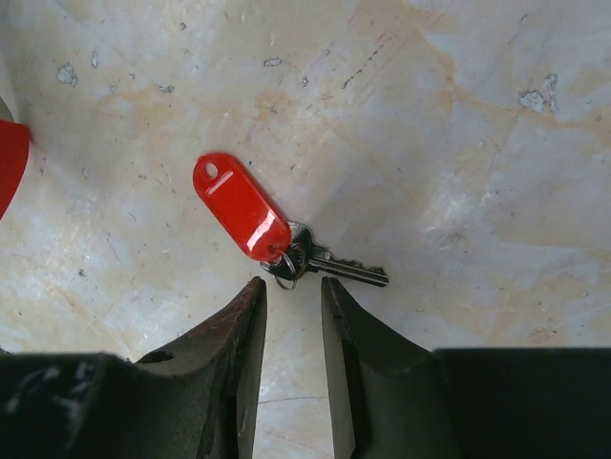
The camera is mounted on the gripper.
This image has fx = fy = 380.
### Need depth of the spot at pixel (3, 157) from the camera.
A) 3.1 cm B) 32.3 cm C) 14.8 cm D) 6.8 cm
C) 14.8 cm

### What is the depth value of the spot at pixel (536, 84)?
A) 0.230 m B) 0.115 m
B) 0.115 m

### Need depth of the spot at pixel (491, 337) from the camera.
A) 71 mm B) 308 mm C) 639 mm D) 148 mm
D) 148 mm

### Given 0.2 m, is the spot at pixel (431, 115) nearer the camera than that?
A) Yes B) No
A) Yes

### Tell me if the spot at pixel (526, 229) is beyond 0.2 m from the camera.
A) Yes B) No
B) No

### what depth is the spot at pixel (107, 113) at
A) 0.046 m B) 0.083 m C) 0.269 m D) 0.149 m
D) 0.149 m

